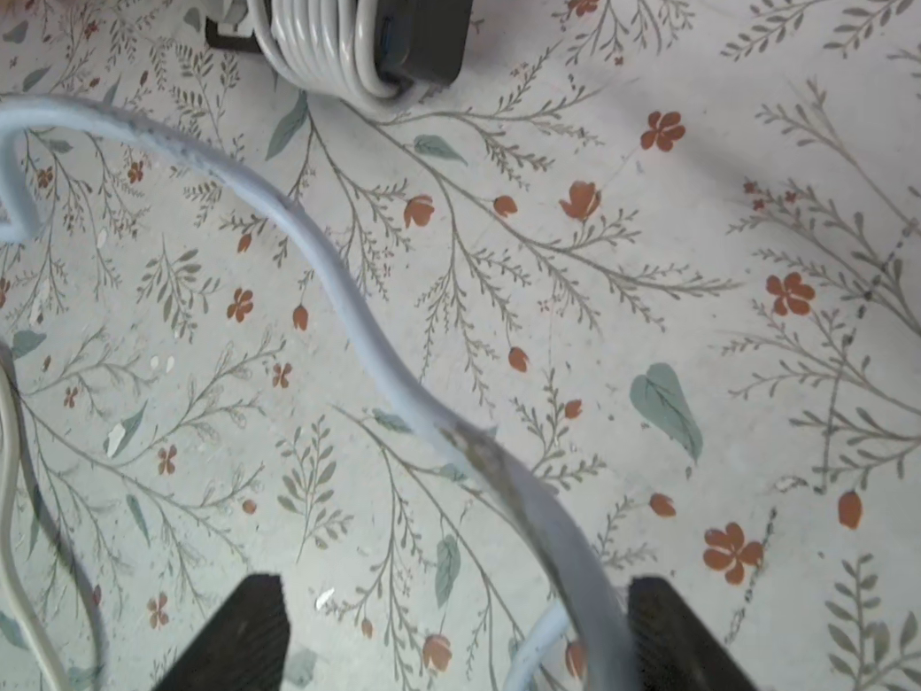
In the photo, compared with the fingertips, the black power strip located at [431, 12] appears higher.
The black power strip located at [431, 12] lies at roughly 9.1 inches from the camera.
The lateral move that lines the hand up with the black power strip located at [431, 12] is 0.4 inches left.
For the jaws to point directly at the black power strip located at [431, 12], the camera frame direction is up.
